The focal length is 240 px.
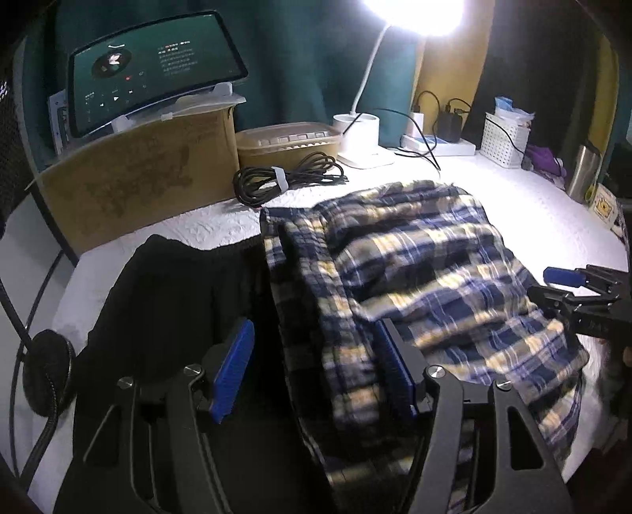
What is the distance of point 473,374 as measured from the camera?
0.101 meters

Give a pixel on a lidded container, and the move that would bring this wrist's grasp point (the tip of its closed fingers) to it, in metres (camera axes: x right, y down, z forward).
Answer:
[288, 142], offset (-0.033, -0.197, 0.172)

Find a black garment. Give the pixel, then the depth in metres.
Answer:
(166, 308), 0.156 metres

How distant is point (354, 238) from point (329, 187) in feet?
0.632

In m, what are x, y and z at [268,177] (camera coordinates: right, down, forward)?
(-0.058, -0.108, 0.293)

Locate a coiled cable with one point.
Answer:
(284, 180)

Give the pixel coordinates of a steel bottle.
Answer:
(585, 174)

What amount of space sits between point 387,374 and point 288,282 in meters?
0.079

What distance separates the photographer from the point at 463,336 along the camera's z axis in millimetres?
122

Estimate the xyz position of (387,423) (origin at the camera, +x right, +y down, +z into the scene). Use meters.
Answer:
(0.032, 0.071, 0.086)

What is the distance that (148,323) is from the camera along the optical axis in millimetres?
145

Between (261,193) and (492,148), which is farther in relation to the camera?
(492,148)

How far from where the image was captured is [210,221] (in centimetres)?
26.8

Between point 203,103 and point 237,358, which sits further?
point 203,103

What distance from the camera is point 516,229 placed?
25.5cm

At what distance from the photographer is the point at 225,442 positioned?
103 millimetres

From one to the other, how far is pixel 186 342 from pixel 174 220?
0.195 meters

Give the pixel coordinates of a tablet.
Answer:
(154,67)

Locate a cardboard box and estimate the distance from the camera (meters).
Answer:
(138, 186), 0.230 meters

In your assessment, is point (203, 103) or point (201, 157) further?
point (201, 157)

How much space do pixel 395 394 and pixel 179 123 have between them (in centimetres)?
29.6

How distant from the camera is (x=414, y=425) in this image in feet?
0.203

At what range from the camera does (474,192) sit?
325 millimetres
